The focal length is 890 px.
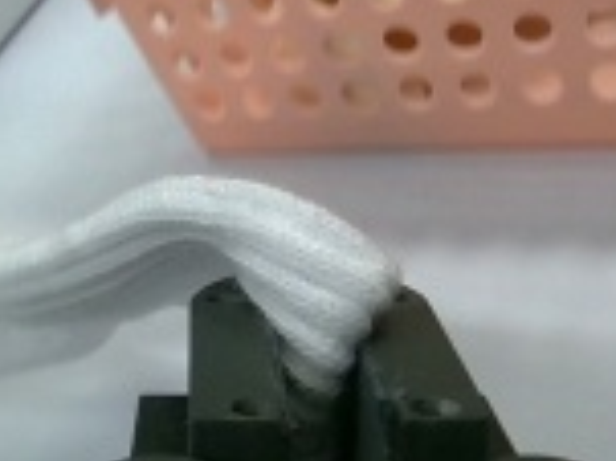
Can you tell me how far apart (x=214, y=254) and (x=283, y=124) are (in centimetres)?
12.5

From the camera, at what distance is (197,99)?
0.25 m

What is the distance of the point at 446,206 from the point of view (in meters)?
0.23

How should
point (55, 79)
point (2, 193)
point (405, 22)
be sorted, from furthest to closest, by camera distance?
point (55, 79) > point (2, 193) > point (405, 22)

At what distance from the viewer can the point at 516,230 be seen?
21.4 cm

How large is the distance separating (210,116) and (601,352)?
12.5cm

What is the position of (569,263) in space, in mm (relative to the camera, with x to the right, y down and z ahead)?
(58, 8, 203)

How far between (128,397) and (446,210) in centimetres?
9.2

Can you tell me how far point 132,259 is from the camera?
0.439 ft

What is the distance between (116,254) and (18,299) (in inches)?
1.32

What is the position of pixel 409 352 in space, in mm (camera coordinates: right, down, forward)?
(10, 13, 91)

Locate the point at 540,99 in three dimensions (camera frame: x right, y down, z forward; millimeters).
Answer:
(53, -30, 215)

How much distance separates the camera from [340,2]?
0.684ft

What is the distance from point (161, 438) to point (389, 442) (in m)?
0.02

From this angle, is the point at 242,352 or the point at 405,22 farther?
the point at 405,22

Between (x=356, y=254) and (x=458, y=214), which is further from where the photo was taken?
(x=458, y=214)

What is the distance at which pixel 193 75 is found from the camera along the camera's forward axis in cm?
24.1

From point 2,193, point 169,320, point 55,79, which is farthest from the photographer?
point 55,79

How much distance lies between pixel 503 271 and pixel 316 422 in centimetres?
11.2

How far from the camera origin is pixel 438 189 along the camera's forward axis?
231 mm

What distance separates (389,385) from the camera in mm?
84

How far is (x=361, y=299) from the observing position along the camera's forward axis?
0.10 metres

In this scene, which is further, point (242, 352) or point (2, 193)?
point (2, 193)
